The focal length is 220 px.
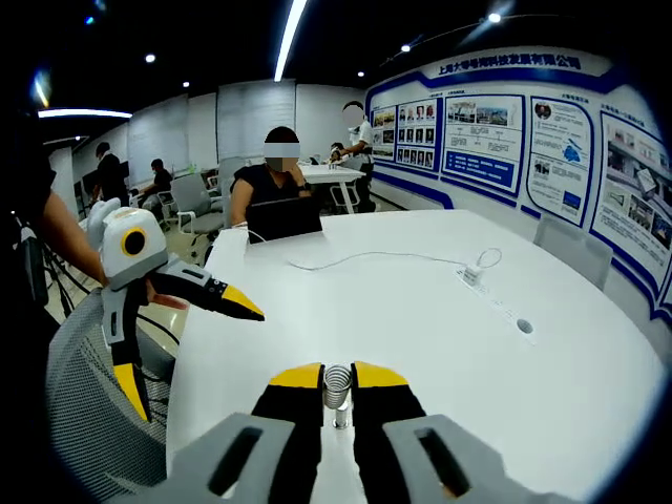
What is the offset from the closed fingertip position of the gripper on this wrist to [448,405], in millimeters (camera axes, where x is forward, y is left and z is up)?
(78, -130, -117)

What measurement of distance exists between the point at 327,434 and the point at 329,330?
166mm

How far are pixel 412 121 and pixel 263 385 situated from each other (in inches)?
143.82

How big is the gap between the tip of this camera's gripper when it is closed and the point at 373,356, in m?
0.18

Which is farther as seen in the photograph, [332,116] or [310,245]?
[332,116]

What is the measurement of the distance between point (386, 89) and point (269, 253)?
165.13 inches

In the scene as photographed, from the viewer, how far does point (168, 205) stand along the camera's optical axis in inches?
112.79

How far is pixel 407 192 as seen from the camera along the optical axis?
3.41 m

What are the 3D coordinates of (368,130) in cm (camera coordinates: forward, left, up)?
(232.8, -33.9, 156.4)

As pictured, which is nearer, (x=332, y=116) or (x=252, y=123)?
(x=252, y=123)

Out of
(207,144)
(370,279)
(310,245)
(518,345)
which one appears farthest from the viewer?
(207,144)

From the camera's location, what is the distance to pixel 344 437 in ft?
0.59

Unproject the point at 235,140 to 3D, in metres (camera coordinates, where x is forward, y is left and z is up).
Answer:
(3.647, 2.111, 2.437)

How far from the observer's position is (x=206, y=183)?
339.3cm

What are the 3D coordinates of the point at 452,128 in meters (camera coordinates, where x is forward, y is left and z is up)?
(2.126, -1.388, 1.632)

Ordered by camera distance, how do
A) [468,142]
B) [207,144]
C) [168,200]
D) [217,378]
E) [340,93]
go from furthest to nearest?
[340,93] > [207,144] > [168,200] > [468,142] > [217,378]

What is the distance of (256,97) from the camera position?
11.004 ft

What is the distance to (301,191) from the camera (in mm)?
1092

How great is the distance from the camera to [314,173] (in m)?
2.08

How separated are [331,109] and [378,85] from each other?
1.16 meters

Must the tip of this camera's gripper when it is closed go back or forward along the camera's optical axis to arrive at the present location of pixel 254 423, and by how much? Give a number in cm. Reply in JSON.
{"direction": "back", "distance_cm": 7.6}

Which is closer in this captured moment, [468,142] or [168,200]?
[468,142]

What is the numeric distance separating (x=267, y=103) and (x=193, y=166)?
1.97 meters

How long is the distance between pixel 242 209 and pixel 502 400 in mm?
1088

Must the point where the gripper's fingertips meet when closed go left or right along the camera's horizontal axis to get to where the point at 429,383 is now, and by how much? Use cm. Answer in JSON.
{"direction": "right", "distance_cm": 11.2}

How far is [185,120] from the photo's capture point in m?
3.02

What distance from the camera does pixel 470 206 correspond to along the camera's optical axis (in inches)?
87.50
